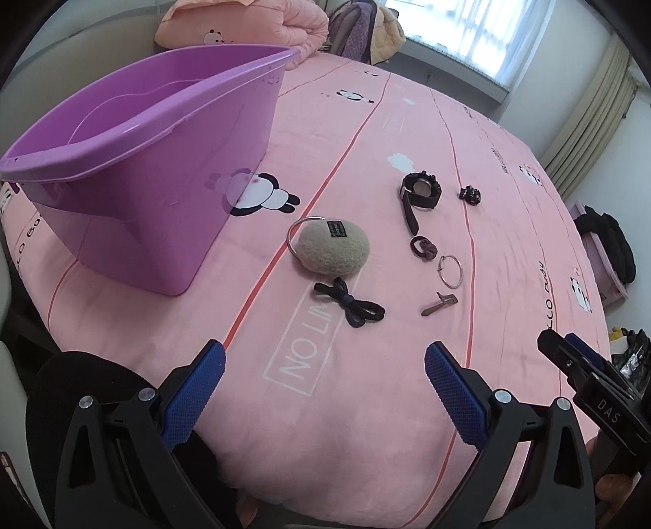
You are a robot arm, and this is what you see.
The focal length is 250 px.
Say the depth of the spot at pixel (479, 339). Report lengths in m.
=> 0.263m
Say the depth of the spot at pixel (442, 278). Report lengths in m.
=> 0.303m
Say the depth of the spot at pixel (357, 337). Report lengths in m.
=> 0.238m
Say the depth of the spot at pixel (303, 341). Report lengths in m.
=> 0.225m
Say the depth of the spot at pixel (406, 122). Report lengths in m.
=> 0.605m
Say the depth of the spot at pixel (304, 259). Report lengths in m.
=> 0.249m
